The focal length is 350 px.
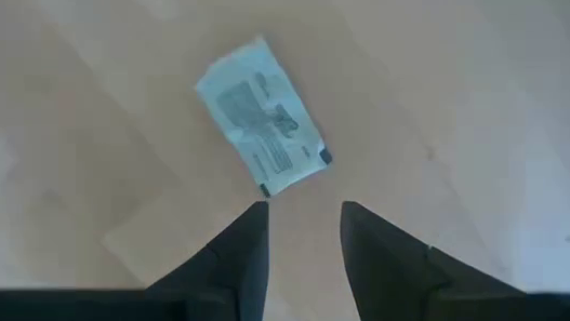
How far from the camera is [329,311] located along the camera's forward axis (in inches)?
6.77

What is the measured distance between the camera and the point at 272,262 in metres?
0.163

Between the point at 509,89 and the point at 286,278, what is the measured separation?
0.127 meters

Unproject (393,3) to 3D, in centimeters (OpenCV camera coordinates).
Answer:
(4.2, -6.1, 14.0)

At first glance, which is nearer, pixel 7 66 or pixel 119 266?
pixel 7 66

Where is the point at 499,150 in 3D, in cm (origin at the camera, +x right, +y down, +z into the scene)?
(9.3, -0.4, 15.9)

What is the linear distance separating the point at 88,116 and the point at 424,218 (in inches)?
6.04

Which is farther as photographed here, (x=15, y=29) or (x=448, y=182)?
(x=448, y=182)

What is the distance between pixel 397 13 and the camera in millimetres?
141

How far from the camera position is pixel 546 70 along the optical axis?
0.497 feet

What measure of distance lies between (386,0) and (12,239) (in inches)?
7.48

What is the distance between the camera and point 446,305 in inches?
2.15

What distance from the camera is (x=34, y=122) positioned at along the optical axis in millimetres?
139

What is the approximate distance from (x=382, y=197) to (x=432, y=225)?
0.092 feet

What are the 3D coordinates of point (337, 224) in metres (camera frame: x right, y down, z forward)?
(0.024, 0.029, 0.161)

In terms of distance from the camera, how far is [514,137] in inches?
6.21

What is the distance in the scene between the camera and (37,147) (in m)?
0.141

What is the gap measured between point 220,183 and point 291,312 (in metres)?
0.074

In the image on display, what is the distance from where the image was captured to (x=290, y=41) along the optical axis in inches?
5.52

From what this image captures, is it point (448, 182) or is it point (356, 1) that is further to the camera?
point (448, 182)
